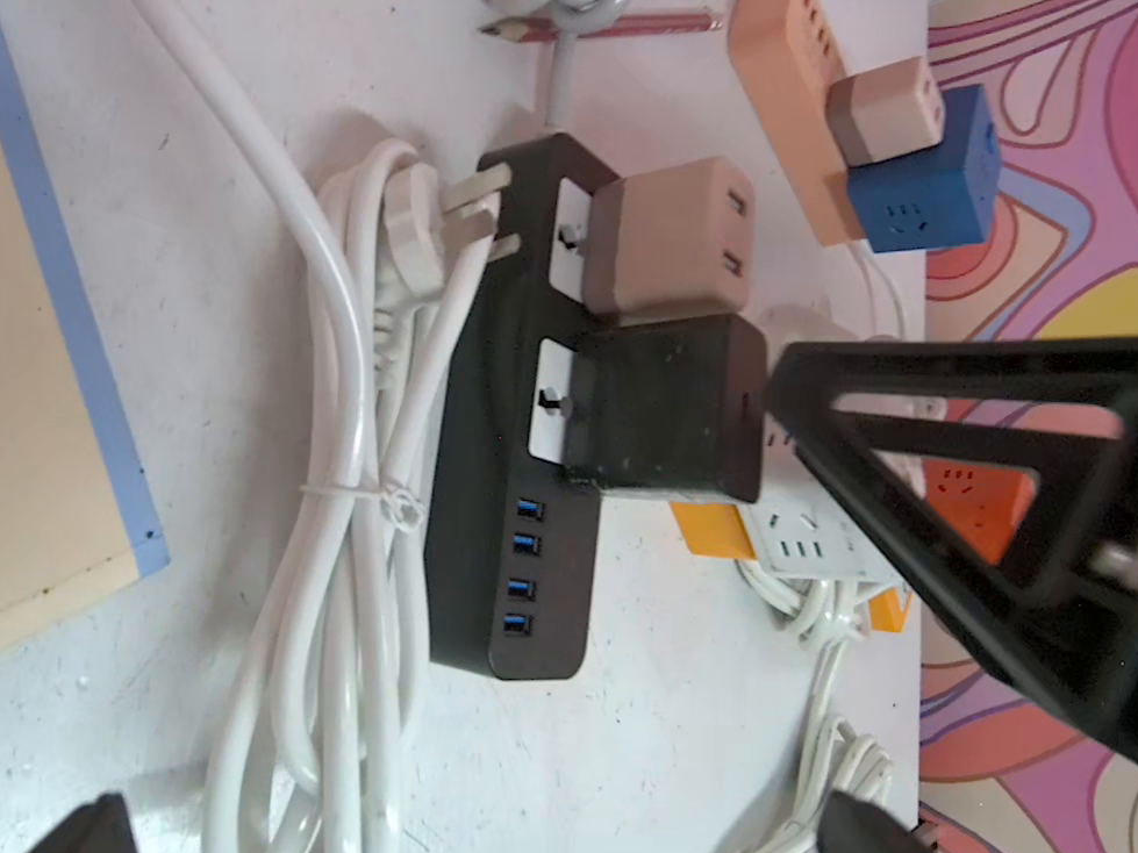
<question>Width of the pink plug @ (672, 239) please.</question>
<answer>5.0 centimeters</answer>
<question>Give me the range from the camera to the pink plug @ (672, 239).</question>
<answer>23.5 centimeters</answer>
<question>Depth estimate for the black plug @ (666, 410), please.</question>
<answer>22.4 centimeters</answer>
